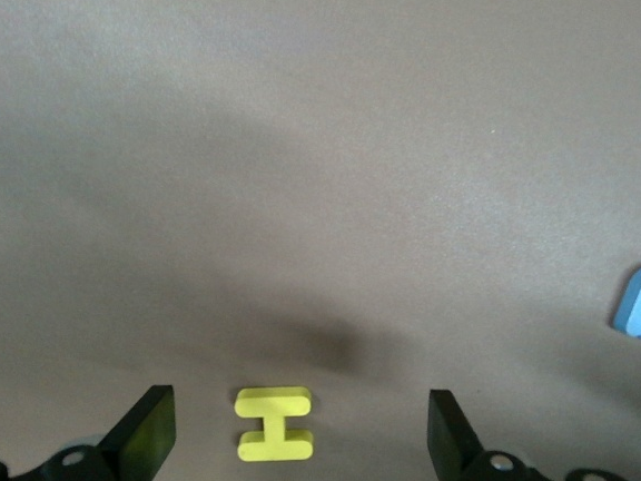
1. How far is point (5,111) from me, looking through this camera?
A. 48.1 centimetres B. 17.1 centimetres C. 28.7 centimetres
B
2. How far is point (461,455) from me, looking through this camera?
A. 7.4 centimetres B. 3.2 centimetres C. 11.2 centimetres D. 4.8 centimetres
C
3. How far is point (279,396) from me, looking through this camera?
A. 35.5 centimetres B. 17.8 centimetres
B
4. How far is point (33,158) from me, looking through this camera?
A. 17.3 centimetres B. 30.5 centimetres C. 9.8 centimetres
A
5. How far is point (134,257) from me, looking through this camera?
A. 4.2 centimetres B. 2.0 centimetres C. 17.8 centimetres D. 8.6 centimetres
C
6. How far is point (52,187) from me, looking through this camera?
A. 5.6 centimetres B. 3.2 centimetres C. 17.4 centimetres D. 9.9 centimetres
C
